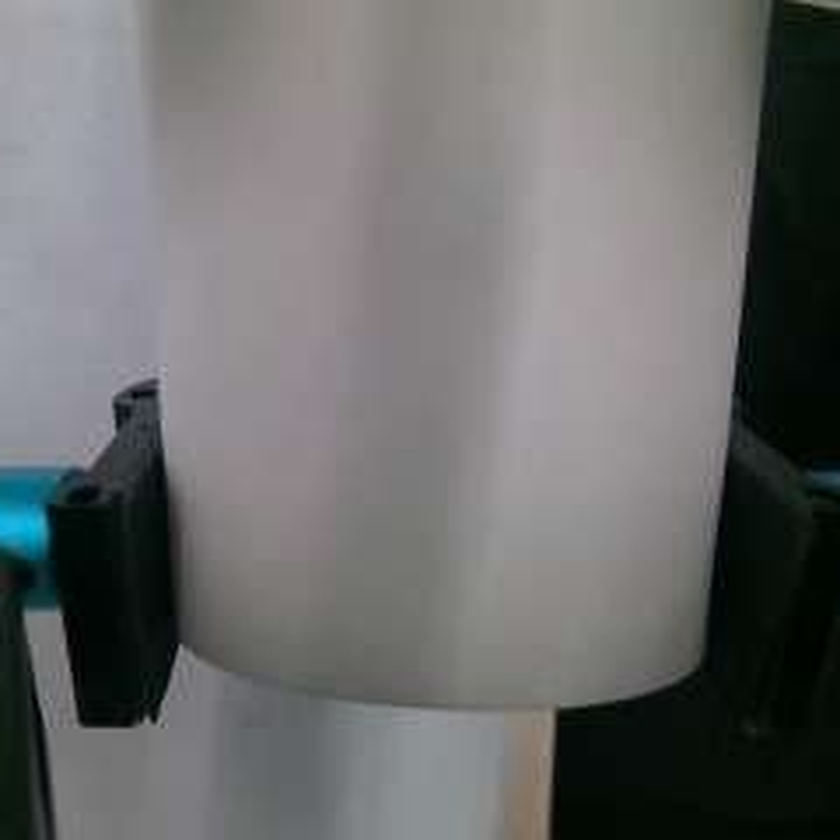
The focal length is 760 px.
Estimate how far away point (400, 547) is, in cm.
6.6
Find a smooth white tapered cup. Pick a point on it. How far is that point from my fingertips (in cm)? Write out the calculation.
Where the fingertips would meet: pixel (415, 470), depth ≈ 11.4 cm
Smooth white tapered cup: pixel (449, 351), depth ≈ 6.3 cm
Forward = object depth - fingertip depth = 6.3 - 11.4 = -5.1 cm
Right of the fingertips ≈ -0.1 cm
Down from the fingertips ≈ -1.3 cm
Straight-line distance = √(forward² + right² + down²) = √((-5.1)² + (-0.1)² + (-1.3)²) = 5.3 cm
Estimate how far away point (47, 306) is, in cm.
17.5
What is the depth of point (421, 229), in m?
0.061
